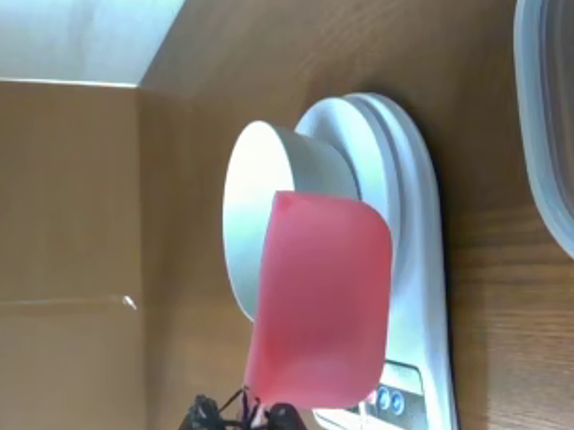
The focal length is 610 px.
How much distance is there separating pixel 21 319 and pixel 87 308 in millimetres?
114

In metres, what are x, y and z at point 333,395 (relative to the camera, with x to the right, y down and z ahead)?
(0.008, 0.032, 0.108)

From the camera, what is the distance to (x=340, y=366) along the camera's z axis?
0.108 m

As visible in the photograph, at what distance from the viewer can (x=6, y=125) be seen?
3.601 feet

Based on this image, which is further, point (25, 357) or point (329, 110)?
point (25, 357)

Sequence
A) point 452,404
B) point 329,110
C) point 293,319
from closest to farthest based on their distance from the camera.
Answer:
point 293,319 → point 452,404 → point 329,110

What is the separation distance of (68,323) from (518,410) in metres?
0.938

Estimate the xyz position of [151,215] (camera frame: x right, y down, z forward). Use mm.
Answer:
(-235, 2, 1053)

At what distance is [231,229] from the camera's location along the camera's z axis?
0.419 meters

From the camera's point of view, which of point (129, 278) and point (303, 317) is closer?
point (303, 317)

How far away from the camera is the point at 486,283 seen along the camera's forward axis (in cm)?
31.2

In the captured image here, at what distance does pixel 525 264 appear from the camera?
11.38 inches

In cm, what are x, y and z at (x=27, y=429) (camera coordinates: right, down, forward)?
(-44.7, 36.8, 103.1)

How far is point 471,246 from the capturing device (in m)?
0.322

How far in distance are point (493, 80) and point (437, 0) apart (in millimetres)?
69

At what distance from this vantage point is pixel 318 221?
0.114 metres

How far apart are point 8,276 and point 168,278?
1.072ft

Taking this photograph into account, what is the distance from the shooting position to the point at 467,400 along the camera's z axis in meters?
0.326

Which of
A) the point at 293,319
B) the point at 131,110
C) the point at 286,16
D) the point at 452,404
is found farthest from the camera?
the point at 131,110

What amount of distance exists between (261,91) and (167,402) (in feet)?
1.896

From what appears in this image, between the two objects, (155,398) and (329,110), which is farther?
(155,398)

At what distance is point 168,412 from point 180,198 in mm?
336

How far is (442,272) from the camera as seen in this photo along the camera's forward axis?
330mm
